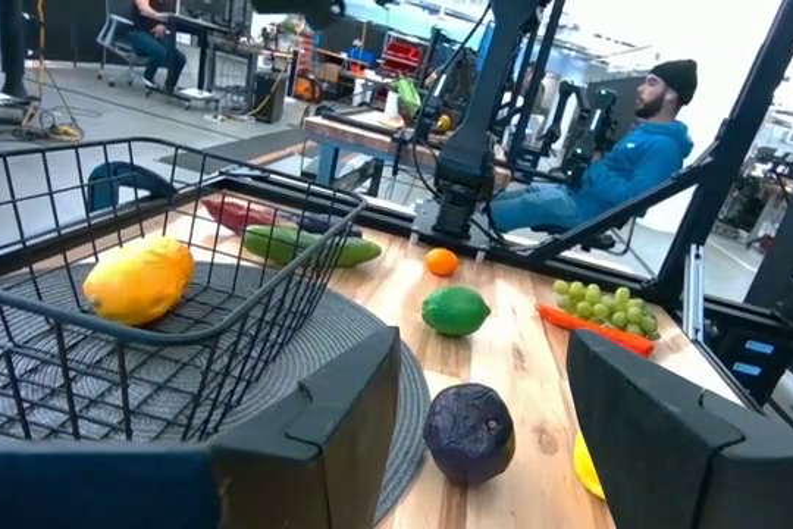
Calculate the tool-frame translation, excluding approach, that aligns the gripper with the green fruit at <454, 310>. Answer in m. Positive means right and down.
(-0.01, 0.15)
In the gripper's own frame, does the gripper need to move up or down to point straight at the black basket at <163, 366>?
down
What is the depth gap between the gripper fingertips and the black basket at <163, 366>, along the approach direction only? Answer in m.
0.20
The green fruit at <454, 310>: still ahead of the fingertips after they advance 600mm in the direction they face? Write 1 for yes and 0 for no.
0
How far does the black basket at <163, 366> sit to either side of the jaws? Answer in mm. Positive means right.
-218
